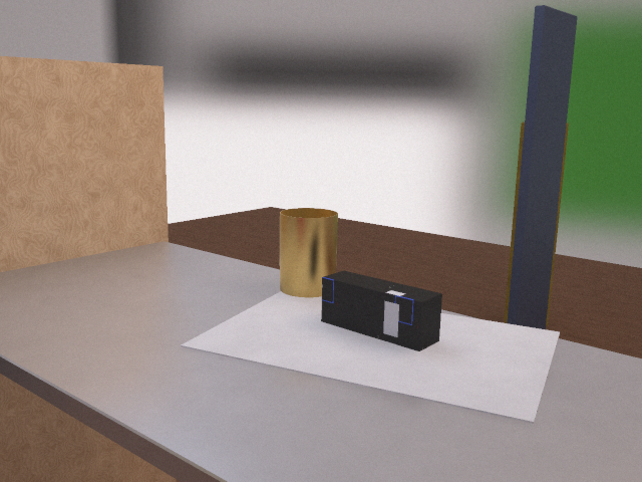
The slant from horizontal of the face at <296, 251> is 90 degrees.
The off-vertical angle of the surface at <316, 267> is 1 degree.
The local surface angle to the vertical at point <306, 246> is 0 degrees.
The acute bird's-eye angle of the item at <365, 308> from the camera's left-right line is 40 degrees.
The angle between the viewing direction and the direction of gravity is 77 degrees.
